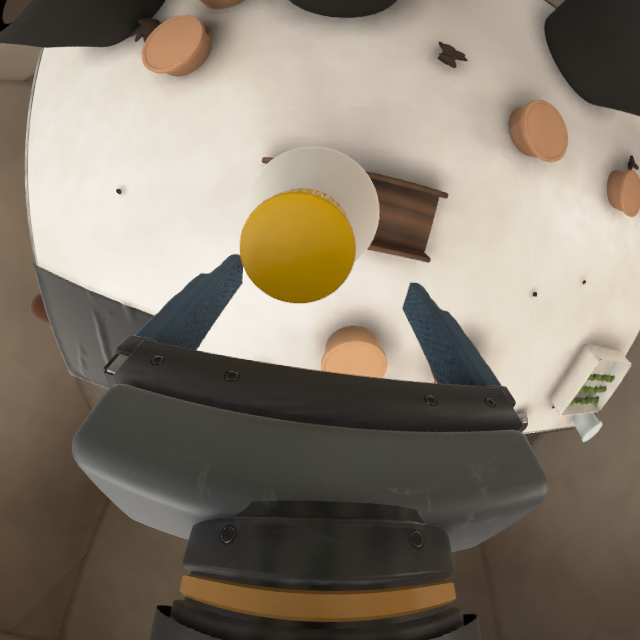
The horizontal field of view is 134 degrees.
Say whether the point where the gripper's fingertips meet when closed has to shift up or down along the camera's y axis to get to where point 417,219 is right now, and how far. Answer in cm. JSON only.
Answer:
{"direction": "up", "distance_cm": 11.0}

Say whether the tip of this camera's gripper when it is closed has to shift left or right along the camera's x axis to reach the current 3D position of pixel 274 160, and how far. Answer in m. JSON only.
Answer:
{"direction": "left", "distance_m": 0.031}

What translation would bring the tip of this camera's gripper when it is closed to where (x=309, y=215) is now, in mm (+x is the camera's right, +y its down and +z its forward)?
(-8, -2, -128)

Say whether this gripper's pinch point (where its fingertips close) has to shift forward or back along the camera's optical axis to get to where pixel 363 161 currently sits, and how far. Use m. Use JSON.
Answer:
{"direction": "forward", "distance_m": 0.111}

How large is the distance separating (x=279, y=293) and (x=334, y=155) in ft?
0.313

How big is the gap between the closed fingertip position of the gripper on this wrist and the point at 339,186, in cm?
9.4

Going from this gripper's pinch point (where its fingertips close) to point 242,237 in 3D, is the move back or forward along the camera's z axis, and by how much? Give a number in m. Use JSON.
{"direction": "back", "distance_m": 0.125}

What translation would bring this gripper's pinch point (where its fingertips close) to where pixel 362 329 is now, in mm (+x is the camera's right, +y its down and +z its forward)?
(63, 44, 227)

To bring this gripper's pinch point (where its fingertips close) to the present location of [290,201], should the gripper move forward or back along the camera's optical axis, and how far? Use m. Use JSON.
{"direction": "back", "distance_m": 0.130}

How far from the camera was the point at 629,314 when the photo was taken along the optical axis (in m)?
0.406

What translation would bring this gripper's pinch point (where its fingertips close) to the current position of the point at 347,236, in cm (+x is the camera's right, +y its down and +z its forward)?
(0.4, 0.4, -12.5)

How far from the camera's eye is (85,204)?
0.332 metres

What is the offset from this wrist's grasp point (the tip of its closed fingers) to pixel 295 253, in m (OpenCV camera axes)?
(-0.012, 0.008, -0.122)

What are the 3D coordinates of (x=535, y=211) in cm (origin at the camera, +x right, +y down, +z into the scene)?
(35.5, -17.9, 32.6)

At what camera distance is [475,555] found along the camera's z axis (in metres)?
1.945

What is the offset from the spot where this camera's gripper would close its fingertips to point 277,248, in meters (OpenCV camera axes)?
(-0.018, 0.007, -0.123)

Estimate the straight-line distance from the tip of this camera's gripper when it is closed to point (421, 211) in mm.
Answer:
224

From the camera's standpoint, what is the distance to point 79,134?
0.264 m
